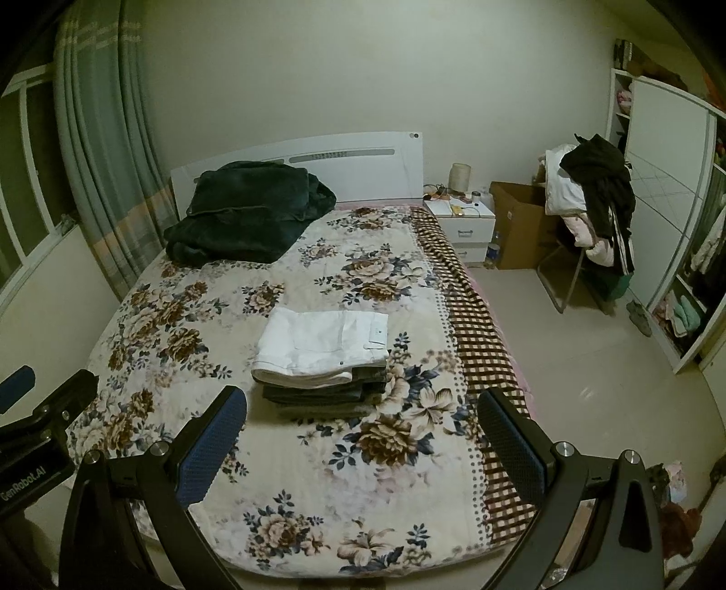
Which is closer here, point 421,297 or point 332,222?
point 421,297

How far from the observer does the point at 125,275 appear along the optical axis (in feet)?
4.114

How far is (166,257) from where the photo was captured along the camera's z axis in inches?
54.68

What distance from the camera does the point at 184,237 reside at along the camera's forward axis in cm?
124.8

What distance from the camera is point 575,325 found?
4.965 feet

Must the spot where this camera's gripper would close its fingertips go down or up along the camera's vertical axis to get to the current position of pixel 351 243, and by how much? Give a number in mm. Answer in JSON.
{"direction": "up", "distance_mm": 347}

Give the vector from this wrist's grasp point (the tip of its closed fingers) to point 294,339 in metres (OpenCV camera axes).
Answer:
(-0.156, 0.040, 0.520)

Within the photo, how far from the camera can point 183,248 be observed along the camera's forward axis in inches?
49.32

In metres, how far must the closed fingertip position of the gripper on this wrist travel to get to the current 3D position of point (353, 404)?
0.592

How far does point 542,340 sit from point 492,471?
4.057 ft

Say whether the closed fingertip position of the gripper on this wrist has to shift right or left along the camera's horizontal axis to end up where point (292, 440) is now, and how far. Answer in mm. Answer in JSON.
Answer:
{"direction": "left", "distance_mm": 174}

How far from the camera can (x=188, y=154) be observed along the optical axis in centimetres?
153.1

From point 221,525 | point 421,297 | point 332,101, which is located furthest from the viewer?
point 332,101

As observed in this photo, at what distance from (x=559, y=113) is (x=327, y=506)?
268.6cm

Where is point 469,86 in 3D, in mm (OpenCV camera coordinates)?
(735, -1480, 1325)

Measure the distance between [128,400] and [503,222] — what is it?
2343mm

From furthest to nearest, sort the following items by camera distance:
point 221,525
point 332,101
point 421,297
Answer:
point 332,101 > point 421,297 > point 221,525

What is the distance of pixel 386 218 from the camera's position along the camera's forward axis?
1.536 meters

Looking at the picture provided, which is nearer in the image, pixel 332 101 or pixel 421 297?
pixel 421 297

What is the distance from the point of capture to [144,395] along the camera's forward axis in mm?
725

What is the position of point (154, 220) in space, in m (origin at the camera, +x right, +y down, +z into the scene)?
(-1.494, -0.632, 1.551)

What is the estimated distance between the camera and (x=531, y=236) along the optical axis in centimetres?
171.4

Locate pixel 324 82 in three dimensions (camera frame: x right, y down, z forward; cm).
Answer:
(-22.6, -141.6, 133.2)

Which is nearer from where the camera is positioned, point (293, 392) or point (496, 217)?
point (293, 392)

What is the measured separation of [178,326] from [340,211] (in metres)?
1.148

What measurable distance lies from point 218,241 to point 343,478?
1210 millimetres

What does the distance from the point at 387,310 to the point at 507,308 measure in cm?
111.2
